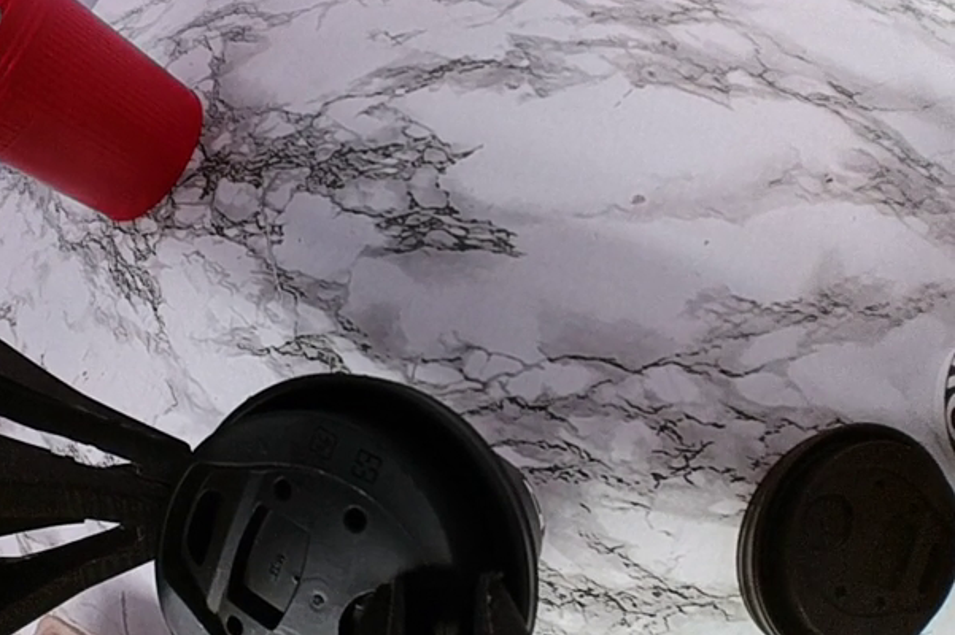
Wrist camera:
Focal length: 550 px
**If the glossy red cup's image x-coordinate (increasing rightward) were mistakenly reported using the black lid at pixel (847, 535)'s, would the value be too small or too large?**
Too large

**If someone at the camera is told to take the rightmost of the two, which do they pick, the glossy red cup or the black lid?**
The black lid

**In the OpenGL convention, where the camera looks down the negative z axis, which object has a z value nearer to zero, the black lid or the glossy red cup?**
The black lid

**Working up from the photo's lower edge, would the black lid be met later than the glossy red cup?**
No

